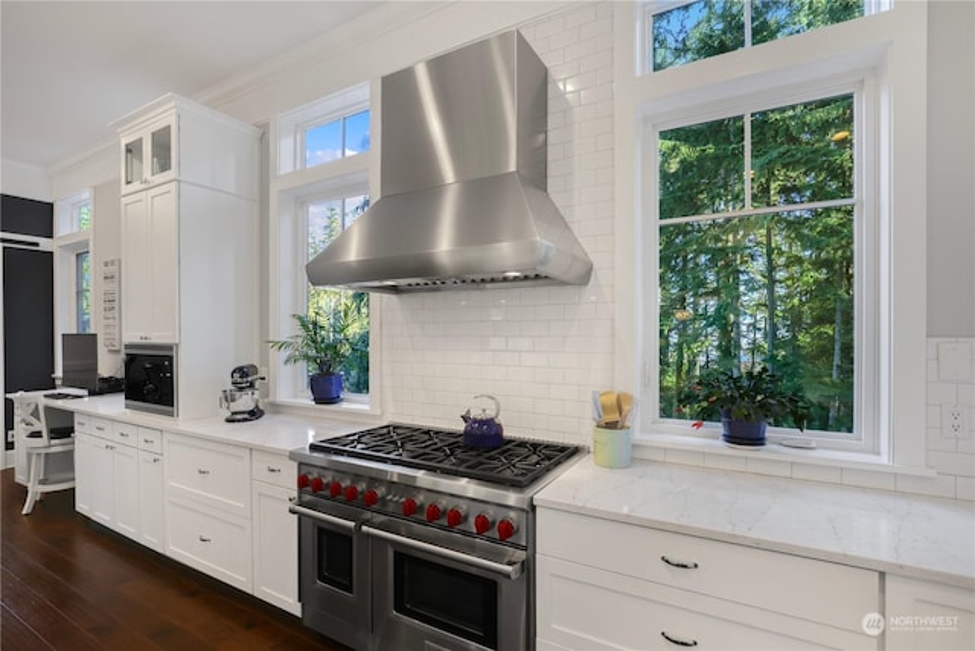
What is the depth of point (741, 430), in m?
1.876
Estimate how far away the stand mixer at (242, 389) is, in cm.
307.2
